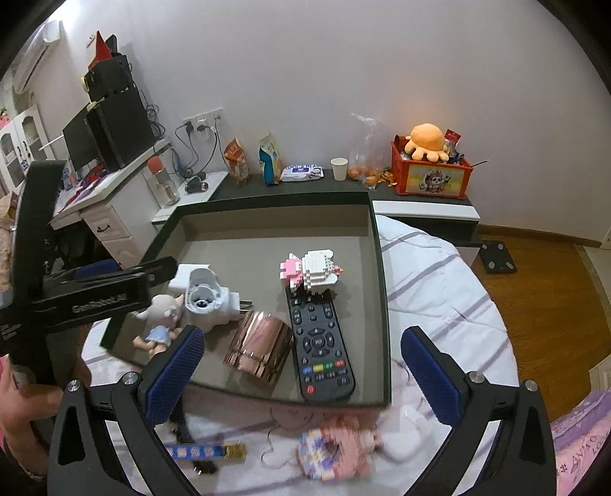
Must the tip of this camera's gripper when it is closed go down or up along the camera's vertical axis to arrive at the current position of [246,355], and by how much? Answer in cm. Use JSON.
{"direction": "down", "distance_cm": 3.6}

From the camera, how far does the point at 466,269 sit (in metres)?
0.237

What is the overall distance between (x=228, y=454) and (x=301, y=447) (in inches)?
2.41

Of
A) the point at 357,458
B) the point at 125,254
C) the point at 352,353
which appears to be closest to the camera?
the point at 357,458

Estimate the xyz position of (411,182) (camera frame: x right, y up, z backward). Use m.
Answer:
(0.440, 0.317, -0.830)

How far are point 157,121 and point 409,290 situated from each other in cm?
139.3

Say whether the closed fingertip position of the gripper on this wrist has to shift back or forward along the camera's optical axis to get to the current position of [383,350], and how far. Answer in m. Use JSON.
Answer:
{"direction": "forward", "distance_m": 0.032}

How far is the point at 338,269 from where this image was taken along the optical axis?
0.746 ft

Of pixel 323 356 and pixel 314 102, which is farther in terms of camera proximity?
pixel 314 102

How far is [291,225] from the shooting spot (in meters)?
0.313

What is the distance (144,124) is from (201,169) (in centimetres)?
43.2

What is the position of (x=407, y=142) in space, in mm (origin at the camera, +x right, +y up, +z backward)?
(443, 499, -821)

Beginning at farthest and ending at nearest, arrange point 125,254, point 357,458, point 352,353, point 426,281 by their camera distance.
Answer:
point 125,254
point 426,281
point 352,353
point 357,458

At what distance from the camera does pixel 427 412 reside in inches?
5.90

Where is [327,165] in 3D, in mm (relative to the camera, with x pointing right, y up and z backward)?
(125, 465, -1065)

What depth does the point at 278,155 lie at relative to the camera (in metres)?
1.038

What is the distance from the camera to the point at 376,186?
0.933 metres

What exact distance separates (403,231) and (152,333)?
33.0 centimetres

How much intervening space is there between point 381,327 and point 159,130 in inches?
54.70

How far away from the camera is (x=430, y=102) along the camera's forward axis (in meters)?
0.728

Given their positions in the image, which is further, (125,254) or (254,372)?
(125,254)

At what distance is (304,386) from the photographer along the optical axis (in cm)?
17.2

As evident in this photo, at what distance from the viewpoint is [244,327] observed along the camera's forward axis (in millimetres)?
187

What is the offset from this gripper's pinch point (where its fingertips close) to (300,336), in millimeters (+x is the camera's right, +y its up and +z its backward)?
(-1, -30, -74)

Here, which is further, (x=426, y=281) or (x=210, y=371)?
(x=426, y=281)

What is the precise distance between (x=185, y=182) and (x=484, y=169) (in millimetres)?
1619

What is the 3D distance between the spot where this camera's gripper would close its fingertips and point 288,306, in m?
0.099
